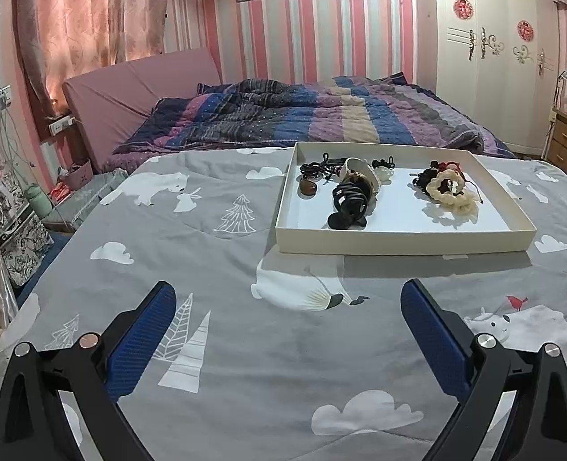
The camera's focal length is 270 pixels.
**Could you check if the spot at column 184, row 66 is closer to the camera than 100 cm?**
No

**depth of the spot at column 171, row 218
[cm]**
35.8 cm

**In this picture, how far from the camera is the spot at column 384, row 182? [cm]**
39.8 cm

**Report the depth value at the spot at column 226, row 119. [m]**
1.496 m

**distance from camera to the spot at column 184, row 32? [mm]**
2069 mm

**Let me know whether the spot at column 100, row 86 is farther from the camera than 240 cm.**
No

